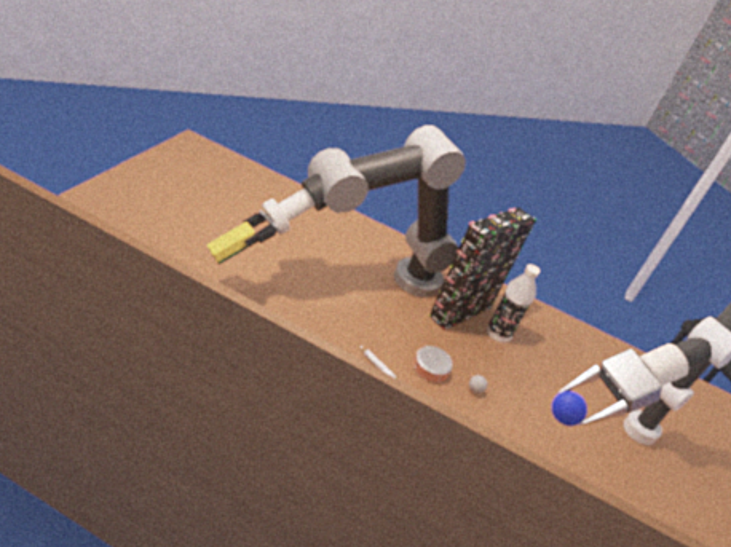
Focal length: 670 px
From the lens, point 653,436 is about one hundred fifty-two centimetres away.
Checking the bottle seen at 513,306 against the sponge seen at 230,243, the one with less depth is the sponge.
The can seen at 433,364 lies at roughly one hundred fifty centimetres from the camera.
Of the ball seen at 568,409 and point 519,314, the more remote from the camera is point 519,314.
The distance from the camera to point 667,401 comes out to one hundred forty-six centimetres.
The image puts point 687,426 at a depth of one hundred sixty-three centimetres.
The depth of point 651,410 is one hundred fifty centimetres.
